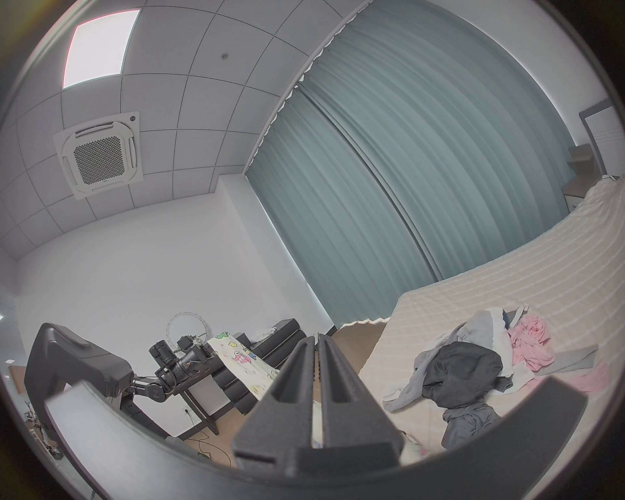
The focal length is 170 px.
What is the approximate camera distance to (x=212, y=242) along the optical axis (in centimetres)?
222.2

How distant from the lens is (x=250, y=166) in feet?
8.052

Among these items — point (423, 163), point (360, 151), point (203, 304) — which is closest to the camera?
point (423, 163)

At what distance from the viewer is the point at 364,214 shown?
5.090 ft

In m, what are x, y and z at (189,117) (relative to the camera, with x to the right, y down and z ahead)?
(-1.274, -1.382, 1.211)

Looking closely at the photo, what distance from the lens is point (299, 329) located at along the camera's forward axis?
2084mm

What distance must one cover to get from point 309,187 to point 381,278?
1275 millimetres

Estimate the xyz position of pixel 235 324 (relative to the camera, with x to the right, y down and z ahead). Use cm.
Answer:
(-98.2, 95.5, 193.4)

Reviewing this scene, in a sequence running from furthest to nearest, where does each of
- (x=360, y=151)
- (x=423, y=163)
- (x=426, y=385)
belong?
1. (x=360, y=151)
2. (x=423, y=163)
3. (x=426, y=385)

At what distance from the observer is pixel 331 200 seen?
1.739 meters

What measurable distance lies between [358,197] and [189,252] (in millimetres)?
2209

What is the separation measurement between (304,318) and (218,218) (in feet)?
6.510

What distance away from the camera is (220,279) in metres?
2.081

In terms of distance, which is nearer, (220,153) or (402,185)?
(402,185)

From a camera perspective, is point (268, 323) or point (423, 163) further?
point (268, 323)

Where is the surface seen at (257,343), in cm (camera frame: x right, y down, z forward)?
(-64.0, 110.2, 177.9)

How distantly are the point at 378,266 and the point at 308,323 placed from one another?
1.217m

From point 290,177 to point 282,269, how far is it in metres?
1.206

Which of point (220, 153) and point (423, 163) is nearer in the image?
point (423, 163)

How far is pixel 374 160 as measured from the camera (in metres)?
1.316

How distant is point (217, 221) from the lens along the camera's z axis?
239.1cm

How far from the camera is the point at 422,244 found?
127.6 centimetres

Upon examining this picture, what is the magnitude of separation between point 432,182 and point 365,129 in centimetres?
73.8
